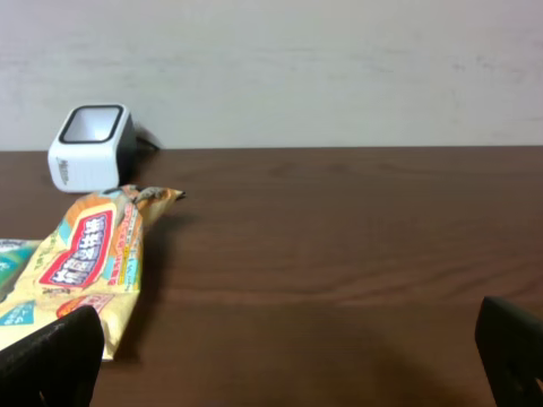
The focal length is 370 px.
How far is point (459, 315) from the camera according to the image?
302 mm

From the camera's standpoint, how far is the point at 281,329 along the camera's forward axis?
0.967 feet

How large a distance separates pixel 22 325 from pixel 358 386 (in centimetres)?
23.7

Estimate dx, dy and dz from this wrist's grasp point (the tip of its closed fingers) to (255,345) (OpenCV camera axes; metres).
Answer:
(-0.015, 0.075, 0.188)

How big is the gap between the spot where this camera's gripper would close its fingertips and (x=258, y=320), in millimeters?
218

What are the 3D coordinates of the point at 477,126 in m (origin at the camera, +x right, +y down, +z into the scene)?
(0.337, -0.126, 0.585)

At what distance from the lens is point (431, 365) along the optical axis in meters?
0.264

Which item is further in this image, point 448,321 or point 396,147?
point 396,147

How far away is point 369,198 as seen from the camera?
1.529 feet

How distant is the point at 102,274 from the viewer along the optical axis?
0.306 meters

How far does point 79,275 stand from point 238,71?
0.369m

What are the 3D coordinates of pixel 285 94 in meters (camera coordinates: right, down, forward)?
(0.022, -0.169, 0.565)

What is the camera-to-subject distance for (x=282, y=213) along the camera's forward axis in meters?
0.441

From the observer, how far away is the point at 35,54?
21.32 inches

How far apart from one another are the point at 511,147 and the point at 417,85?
20.1 centimetres

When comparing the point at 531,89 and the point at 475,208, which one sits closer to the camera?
the point at 475,208

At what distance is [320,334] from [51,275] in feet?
0.736

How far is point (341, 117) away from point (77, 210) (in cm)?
39.9

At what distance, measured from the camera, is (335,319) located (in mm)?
302

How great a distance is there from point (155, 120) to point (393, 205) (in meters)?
0.388

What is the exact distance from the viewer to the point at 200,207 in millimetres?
456

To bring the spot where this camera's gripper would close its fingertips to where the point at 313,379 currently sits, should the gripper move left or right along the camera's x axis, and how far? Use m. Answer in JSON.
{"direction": "right", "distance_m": 0.028}

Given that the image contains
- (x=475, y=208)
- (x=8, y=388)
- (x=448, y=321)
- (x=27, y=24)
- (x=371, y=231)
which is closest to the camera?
(x=8, y=388)

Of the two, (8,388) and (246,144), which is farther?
(246,144)

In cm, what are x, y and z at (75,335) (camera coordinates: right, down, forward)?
(-4.4, 3.0, 8.4)

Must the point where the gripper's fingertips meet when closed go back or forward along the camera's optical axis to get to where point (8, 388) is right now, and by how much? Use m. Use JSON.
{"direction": "back", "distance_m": 0.031}

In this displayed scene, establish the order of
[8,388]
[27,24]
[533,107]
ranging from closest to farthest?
[8,388], [27,24], [533,107]
